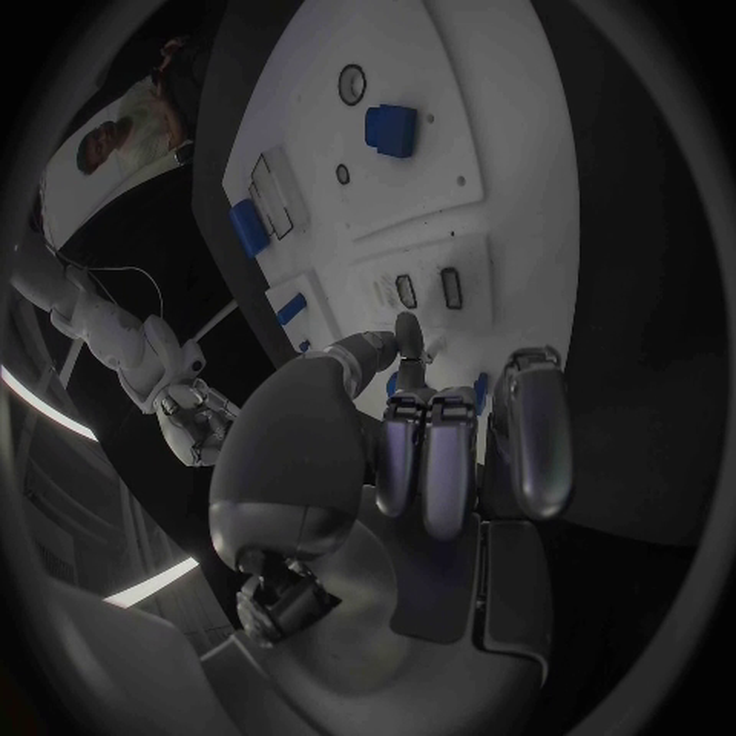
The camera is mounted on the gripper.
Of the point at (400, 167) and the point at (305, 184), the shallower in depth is the point at (400, 167).
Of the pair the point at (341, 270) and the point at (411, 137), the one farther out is the point at (341, 270).
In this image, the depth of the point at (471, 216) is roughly 97mm.
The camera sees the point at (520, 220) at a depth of 80mm.
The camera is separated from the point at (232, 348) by 1189mm.
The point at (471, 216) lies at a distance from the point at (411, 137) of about 47mm.
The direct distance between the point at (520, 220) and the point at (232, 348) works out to 1481mm.
